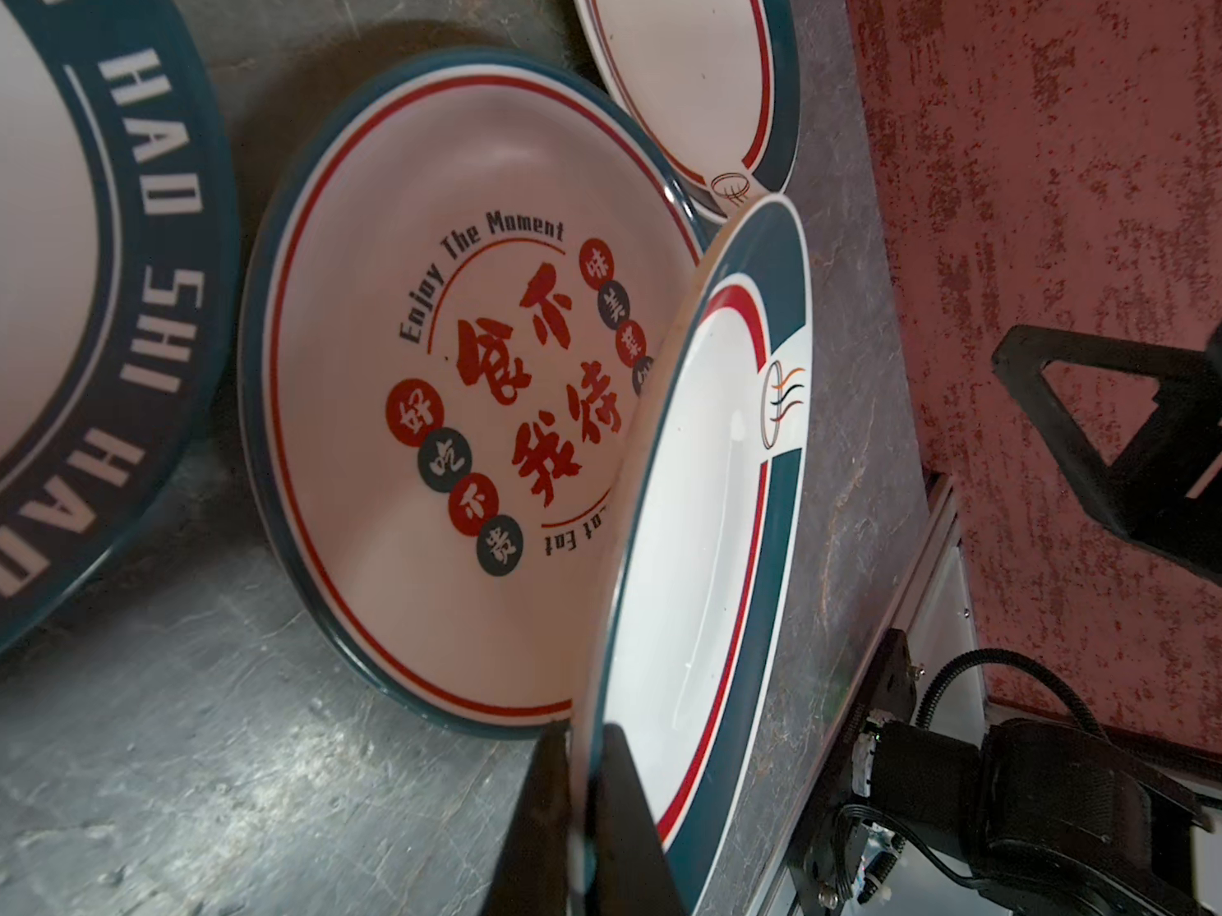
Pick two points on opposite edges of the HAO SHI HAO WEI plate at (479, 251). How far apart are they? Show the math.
Real size ≈ 17.1 cm
Opposite edges: (363, 672), (529, 61)
Size in the image = √((529 - 363)² + (672 - 61)²) = 633 px
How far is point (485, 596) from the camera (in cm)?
17.7
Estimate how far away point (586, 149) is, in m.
0.197
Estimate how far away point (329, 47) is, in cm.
15.4
